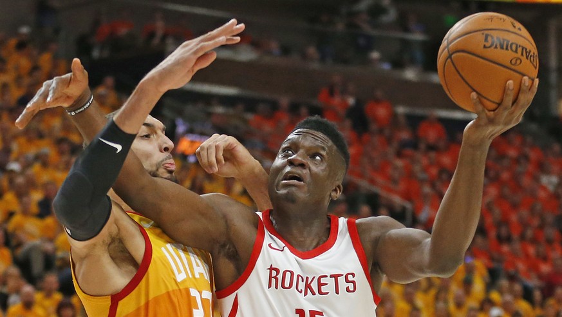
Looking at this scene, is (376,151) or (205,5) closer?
(376,151)

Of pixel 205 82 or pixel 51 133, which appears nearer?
pixel 51 133

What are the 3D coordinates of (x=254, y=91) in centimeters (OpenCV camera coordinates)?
(-56, -141, 1534)

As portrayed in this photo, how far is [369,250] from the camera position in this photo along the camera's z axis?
349cm

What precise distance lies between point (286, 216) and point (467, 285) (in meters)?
7.37

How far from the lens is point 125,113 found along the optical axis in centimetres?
268

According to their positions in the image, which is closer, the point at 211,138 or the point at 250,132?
the point at 211,138

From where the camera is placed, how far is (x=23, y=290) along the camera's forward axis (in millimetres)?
6992

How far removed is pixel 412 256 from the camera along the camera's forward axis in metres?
3.29

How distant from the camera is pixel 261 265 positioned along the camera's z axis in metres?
3.33

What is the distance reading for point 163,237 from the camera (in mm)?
3268

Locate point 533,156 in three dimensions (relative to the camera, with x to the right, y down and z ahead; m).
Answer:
(5.41, -0.05, 15.52)

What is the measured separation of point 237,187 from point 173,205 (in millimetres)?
7480

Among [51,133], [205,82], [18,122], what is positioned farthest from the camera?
[205,82]

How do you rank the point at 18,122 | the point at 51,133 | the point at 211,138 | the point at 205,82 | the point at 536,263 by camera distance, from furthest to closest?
the point at 205,82 > the point at 536,263 > the point at 51,133 > the point at 211,138 > the point at 18,122

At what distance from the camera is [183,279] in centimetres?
313

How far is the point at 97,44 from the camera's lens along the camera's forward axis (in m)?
13.6

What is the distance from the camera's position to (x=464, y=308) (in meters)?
9.69

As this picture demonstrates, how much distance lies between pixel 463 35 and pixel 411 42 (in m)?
13.4

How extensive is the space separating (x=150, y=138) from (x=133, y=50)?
411 inches

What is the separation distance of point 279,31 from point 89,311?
13.3 m

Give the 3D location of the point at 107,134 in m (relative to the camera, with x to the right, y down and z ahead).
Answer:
(-0.64, -0.09, 2.66)

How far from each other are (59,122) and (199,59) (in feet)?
27.7
